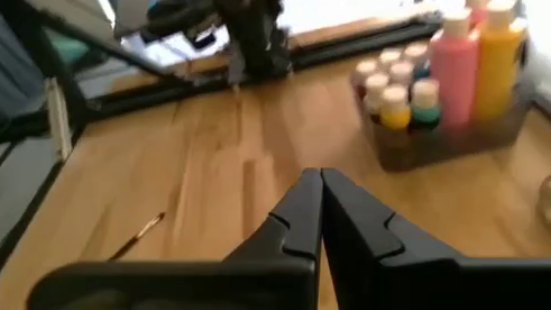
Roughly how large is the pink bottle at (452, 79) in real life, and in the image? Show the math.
Real span ≈ 13.2 cm
Opposite edges: (450, 125), (456, 10)
Span in the image = √((456 - 450)² + (125 - 10)²) = 115 px
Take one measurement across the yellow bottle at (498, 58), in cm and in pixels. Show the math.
Real span ≈ 4.4 cm
Opposite edges: (478, 57), (517, 60)
Span in the image = √((517 - 478)² + (60 - 57)²) = 39 px
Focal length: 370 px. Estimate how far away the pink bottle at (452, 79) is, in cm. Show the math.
Depth = focal length · real span / span in the image = 370 · 13.2 / 115 = 42.5 cm
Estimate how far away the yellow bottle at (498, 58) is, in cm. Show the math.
Depth = focal length · real span / span in the image = 370 · 4.4 / 39 = 41.7 cm
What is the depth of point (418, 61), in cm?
45.4
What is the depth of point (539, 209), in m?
0.368
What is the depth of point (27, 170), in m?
0.634
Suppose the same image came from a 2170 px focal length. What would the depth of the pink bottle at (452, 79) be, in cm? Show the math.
Depth = focal length · real span / span in the image = 2170 · 13.2 / 115 = 249.1 cm
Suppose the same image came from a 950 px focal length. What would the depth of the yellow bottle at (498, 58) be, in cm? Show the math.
Depth = focal length · real span / span in the image = 950 · 4.4 / 39 = 107.2 cm
